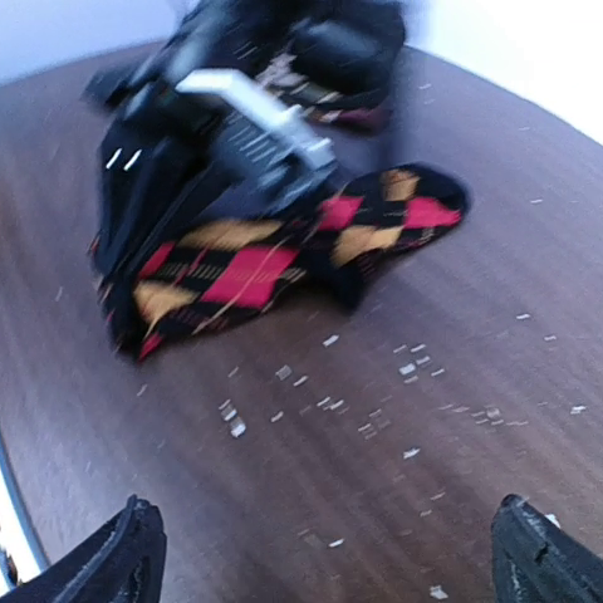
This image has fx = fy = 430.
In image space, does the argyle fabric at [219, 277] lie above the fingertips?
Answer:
Yes.
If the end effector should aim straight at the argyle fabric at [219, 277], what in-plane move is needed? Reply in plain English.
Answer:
Adjust 5.5 centimeters to the left and 0.9 centimeters up.
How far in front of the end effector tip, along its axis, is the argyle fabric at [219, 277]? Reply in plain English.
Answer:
14.4 centimeters from the fingertips.
